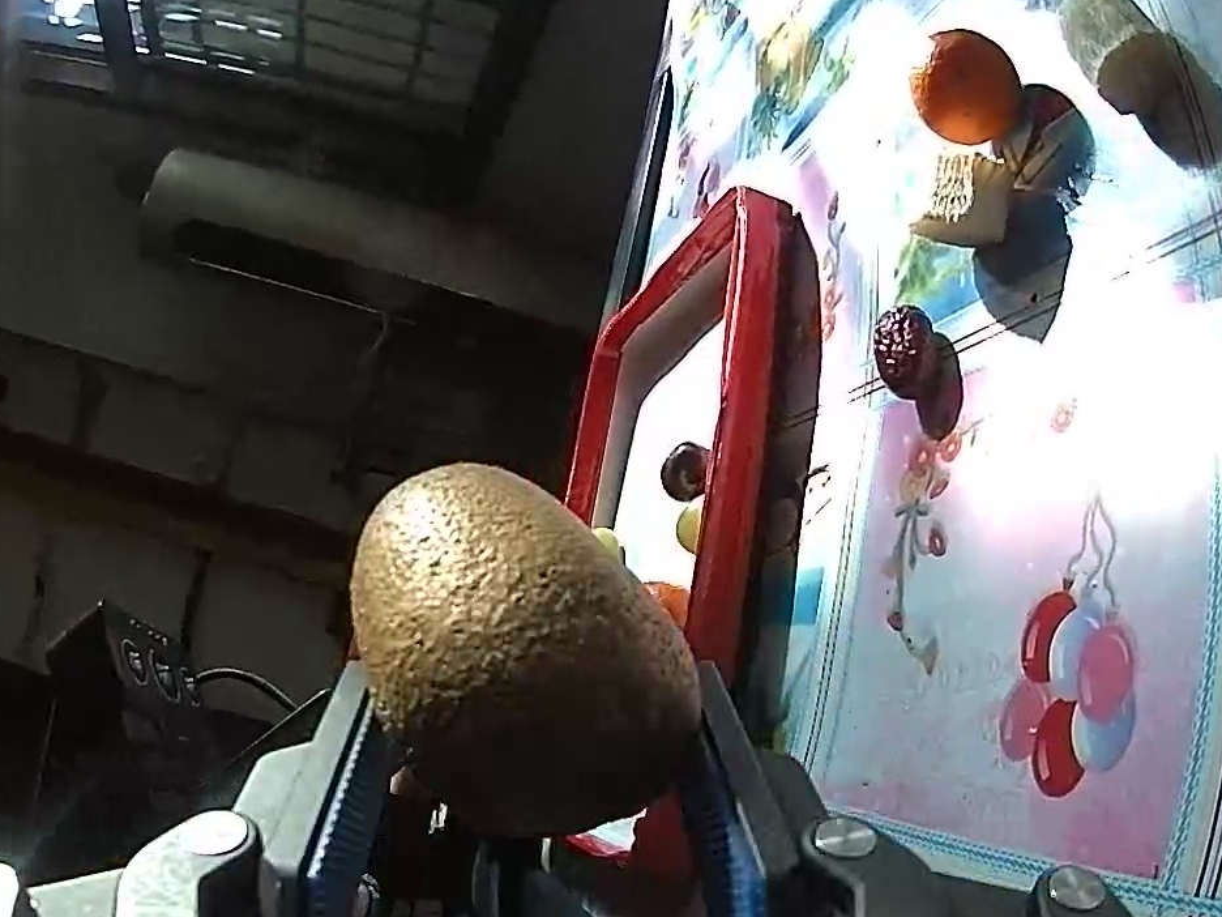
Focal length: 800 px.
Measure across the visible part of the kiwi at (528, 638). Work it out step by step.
Real size ≈ 3.7 cm
Endpoints: (406, 754), (614, 559)
Apparent size = √((614 − 406)² + (754 − 559)²) = 285 px
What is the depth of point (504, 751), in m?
0.093
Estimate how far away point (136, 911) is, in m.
0.062
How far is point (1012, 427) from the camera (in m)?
0.182
